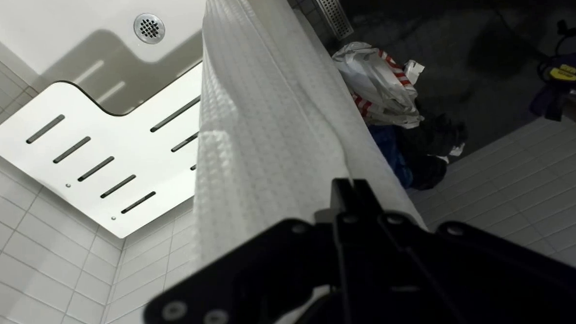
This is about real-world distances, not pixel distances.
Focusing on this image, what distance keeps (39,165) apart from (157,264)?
1.569 feet

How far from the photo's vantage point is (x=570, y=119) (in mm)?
1812

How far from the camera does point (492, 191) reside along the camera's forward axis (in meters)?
1.781

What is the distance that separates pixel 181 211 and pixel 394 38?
113.3 centimetres

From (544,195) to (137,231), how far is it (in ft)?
5.821

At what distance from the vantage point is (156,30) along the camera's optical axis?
1.423 meters

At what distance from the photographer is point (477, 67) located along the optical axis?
1683mm

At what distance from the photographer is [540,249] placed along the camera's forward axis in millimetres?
1488

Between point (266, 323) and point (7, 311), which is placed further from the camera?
point (7, 311)

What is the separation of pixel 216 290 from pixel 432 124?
1871 millimetres

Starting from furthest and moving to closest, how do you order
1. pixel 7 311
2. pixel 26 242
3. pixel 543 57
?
pixel 26 242, pixel 7 311, pixel 543 57

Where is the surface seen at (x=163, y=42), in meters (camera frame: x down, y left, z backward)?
(-0.485, 0.502, -1.452)

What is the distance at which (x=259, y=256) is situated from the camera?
0.337ft

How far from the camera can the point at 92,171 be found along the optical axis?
3.798ft

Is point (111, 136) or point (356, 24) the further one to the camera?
point (356, 24)

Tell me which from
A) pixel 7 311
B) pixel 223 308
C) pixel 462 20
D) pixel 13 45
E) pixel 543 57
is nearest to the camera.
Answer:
pixel 223 308

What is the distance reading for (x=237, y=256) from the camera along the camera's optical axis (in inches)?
4.05

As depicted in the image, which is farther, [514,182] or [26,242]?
[514,182]

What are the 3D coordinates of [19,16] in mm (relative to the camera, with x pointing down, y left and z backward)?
(-531, 982, -1312)

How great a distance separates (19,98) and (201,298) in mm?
1564

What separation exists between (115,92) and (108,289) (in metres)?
0.805

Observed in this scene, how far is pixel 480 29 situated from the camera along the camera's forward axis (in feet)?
5.156

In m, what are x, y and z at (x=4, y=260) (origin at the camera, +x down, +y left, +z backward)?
(0.266, 0.765, -0.962)
